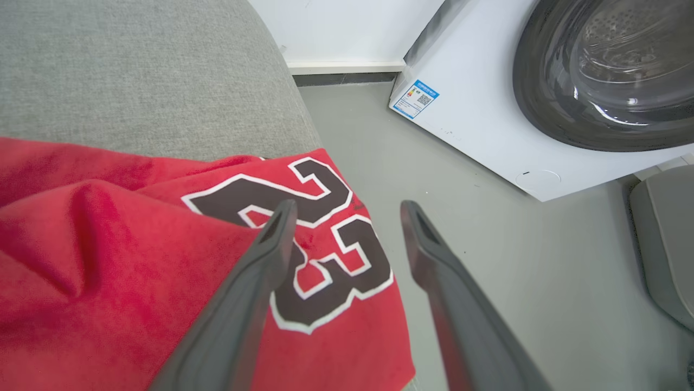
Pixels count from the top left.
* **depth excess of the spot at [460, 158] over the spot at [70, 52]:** 67.5 centimetres
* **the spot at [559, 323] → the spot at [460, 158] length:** 54.9 centimetres
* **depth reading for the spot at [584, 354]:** 72.5 centimetres
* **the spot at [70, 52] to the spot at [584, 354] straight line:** 116.1 centimetres
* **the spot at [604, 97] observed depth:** 51.3 centimetres
